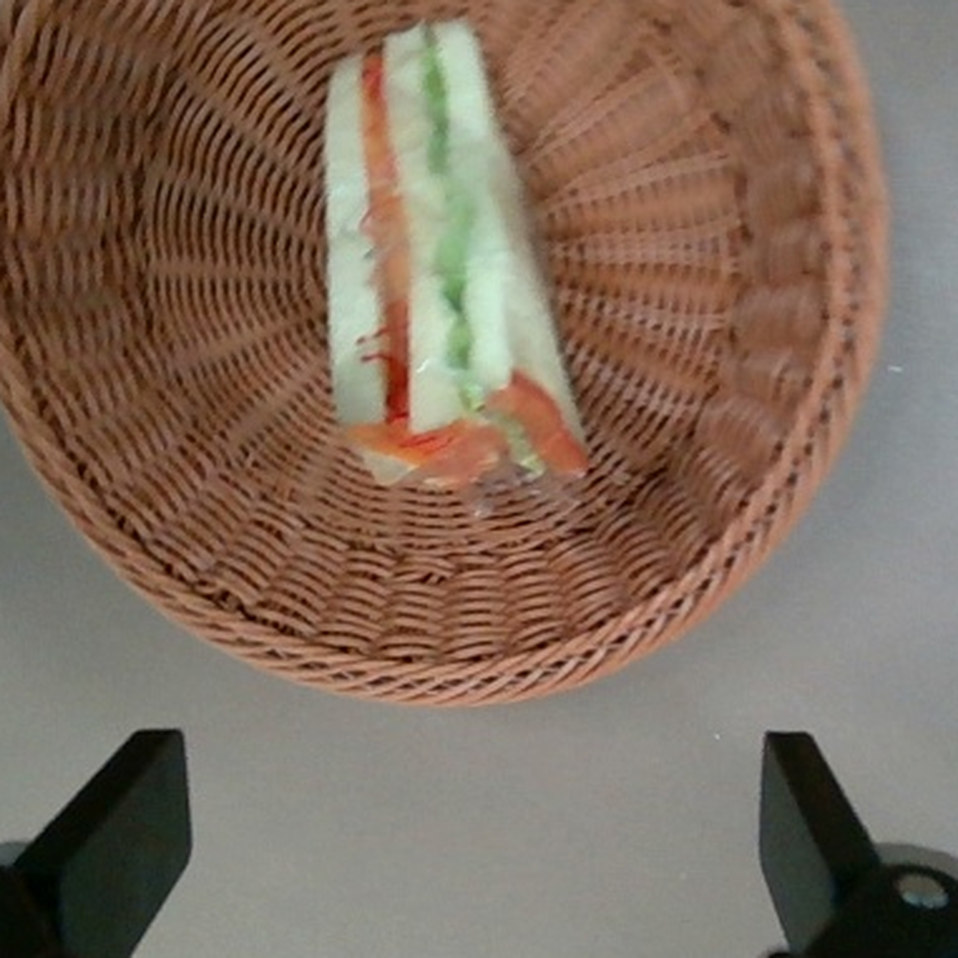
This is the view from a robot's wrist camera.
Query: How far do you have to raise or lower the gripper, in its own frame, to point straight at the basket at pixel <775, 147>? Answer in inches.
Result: Up: 4.5 inches
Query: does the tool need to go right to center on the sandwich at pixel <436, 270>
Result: Nope
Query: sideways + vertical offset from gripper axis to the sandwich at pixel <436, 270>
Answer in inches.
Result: Left: 0.7 inches, then up: 3.1 inches
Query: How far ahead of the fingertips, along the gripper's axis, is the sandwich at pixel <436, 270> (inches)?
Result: 3.9 inches
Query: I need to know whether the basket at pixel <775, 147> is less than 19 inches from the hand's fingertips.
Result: Yep
